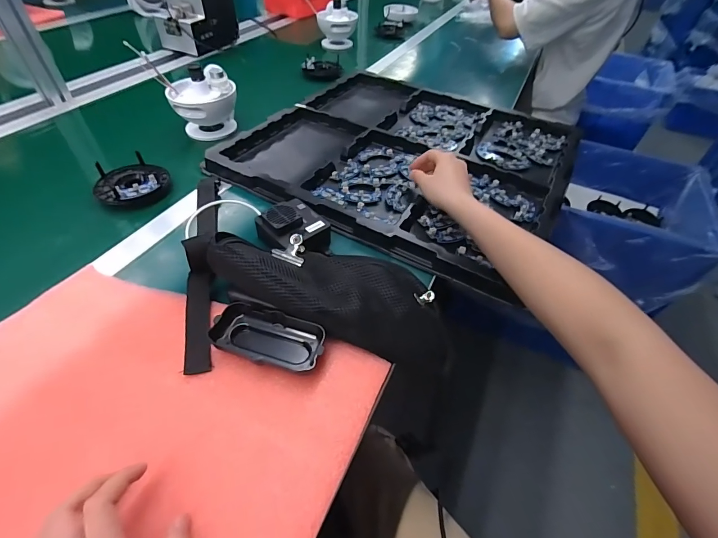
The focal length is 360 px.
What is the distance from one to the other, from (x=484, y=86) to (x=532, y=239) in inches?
31.91

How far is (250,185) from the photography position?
1.847 feet

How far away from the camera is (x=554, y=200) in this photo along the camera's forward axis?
54.8cm

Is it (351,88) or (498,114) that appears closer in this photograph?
(498,114)

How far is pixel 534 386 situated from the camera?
1058mm

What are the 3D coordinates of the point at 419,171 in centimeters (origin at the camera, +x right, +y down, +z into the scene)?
(8.9, -14.5, 52.8)

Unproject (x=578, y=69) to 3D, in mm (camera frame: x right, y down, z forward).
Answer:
(668, -607, 1092)

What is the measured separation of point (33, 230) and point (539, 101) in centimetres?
195.1

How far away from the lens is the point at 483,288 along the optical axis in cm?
44.0

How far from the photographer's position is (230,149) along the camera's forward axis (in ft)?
2.001

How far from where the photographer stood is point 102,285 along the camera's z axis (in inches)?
16.24

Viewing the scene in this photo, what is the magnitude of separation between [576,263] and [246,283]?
0.330m

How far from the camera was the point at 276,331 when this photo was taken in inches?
14.65

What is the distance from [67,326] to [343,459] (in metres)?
0.318

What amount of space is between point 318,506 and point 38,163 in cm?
169.2

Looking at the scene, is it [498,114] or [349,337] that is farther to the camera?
[498,114]

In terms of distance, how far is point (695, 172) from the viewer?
3.364 feet

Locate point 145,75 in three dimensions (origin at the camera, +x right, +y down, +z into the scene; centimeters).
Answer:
(-46.3, -42.0, 77.6)

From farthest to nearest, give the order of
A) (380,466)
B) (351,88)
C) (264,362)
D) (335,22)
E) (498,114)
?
(335,22), (351,88), (498,114), (380,466), (264,362)

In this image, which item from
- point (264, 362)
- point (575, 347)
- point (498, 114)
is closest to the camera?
point (575, 347)

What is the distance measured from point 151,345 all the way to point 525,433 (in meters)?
1.032

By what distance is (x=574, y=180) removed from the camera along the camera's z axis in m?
1.219

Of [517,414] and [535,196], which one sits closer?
[535,196]
